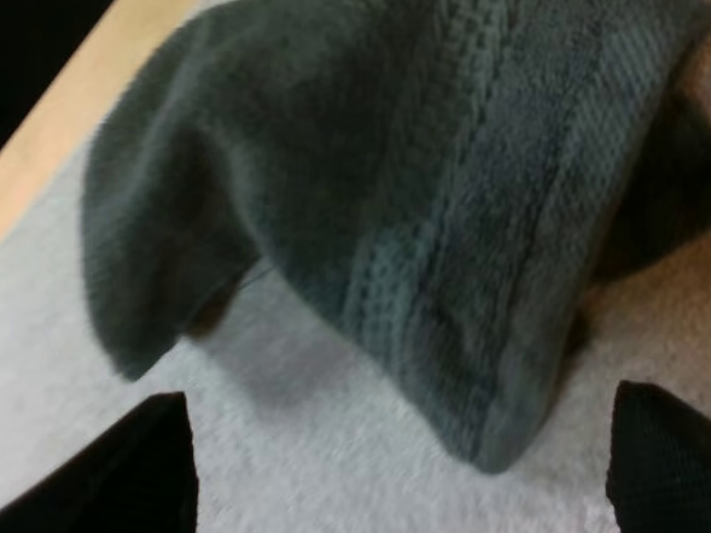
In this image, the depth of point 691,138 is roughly nineteen centimetres.
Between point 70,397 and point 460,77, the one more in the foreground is point 460,77.
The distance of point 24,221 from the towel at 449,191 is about thirty centimetres.
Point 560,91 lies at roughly nineteen centimetres from the camera.
